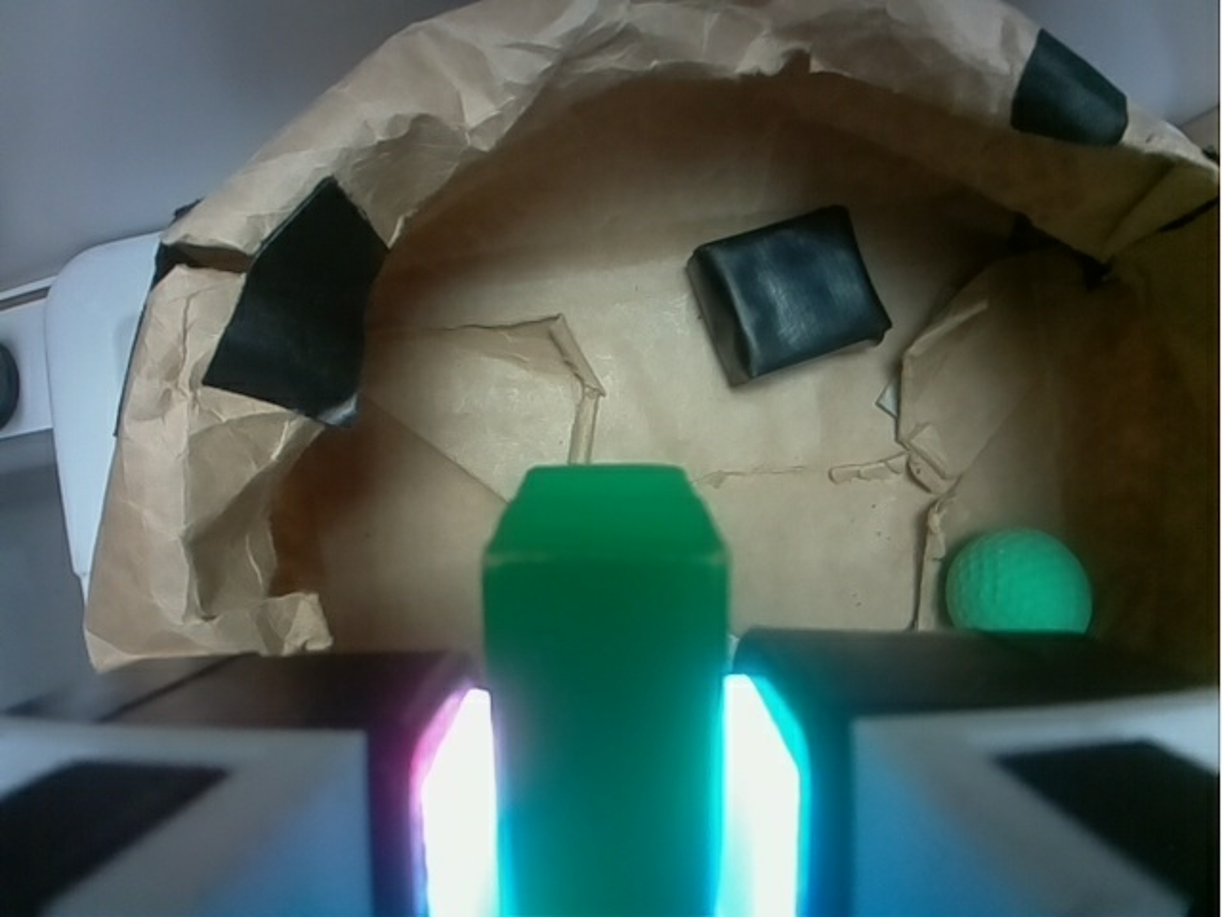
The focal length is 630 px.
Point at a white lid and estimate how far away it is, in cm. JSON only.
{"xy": [96, 300], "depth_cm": 19.5}
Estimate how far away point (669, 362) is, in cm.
20.1
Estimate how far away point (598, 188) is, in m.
0.18
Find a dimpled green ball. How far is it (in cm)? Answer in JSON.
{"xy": [1016, 581], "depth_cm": 18.8}
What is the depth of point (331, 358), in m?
0.11
